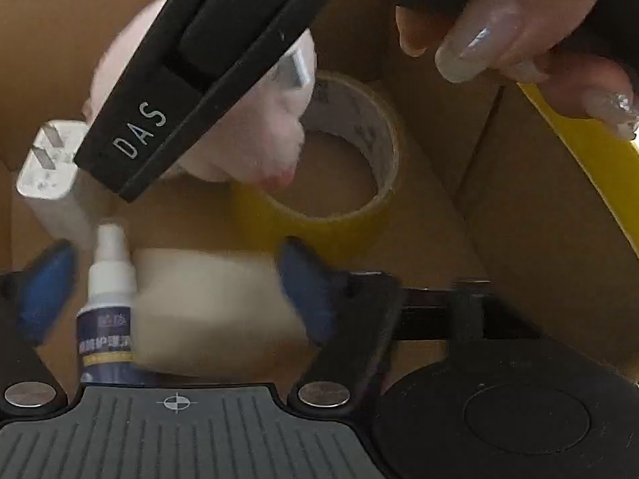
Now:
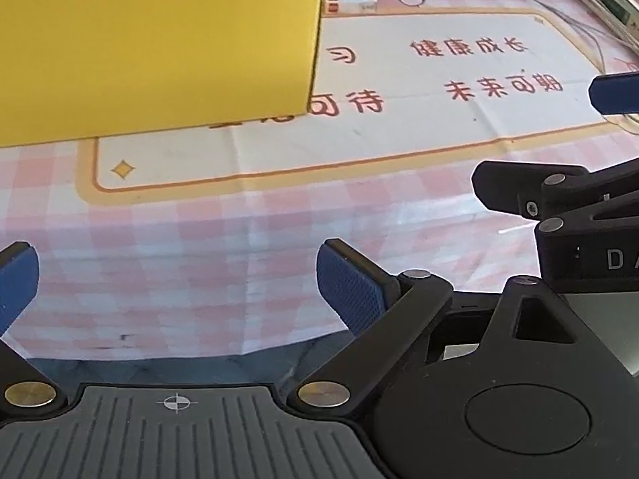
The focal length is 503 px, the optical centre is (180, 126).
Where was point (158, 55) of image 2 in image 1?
out of view
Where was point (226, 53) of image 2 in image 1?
hidden
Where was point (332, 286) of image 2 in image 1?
on the gripper
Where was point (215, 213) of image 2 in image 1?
out of view
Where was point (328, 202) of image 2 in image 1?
out of view
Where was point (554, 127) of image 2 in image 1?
out of view
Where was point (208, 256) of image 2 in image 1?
out of view
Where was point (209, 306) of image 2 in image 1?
out of view
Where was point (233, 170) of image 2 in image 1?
out of view
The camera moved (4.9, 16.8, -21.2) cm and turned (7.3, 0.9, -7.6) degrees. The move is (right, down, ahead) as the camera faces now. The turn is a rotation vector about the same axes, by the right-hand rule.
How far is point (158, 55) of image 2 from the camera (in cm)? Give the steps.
In image 1: out of view, so can't triangulate
Depth ≈ 30.2 cm
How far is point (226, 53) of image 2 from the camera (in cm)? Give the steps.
In image 1: hidden, so can't triangulate
Depth ≈ 30.6 cm
